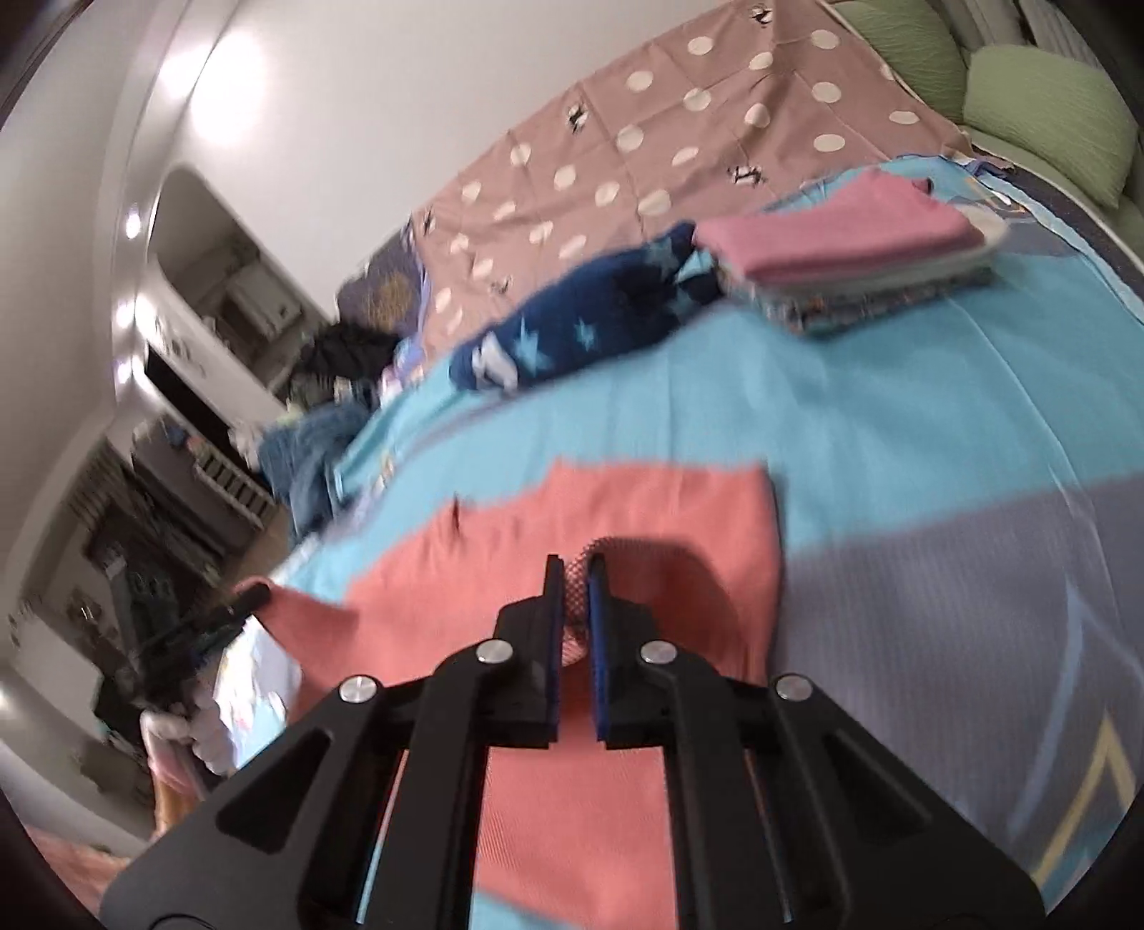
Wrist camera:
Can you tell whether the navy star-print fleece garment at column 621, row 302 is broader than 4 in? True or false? False.
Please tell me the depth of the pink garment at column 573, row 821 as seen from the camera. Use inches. 5.8 in.
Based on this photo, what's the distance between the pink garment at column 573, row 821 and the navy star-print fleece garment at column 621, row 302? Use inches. It's about 14.5 in.
